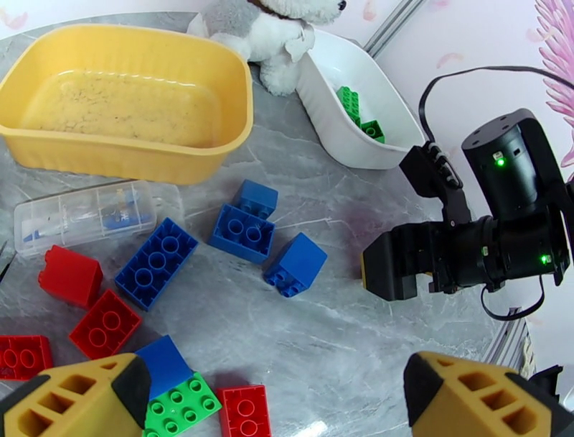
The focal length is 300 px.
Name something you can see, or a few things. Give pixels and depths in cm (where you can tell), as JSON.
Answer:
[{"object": "white tub", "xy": [336, 140], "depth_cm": 33.6}, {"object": "desk", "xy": [344, 346], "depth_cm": 26.2}, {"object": "green plate", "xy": [183, 407], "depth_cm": 16.6}, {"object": "clear flat case", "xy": [79, 215]}, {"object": "plush toy", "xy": [266, 32], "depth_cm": 27.3}]

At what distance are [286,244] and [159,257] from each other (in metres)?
0.116

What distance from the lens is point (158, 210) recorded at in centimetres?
24.0

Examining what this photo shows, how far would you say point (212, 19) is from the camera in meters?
0.275

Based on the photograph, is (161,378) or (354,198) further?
(354,198)

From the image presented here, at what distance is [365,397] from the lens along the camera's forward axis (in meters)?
0.246

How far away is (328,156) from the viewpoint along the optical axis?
0.362 m

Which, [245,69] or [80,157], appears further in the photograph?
[245,69]

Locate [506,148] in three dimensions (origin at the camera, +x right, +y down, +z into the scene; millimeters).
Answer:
(147, -50, 145)

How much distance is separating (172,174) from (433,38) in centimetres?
65.0

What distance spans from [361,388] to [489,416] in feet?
0.766

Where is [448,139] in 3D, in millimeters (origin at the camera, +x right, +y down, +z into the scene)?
(378, -192, 570)

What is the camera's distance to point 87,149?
18.1cm

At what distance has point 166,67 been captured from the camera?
0.282m

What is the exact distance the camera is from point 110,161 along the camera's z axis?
0.658 feet

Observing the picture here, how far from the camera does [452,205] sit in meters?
0.239

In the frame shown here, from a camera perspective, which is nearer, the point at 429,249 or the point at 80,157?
the point at 80,157

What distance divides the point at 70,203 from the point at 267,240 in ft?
0.545
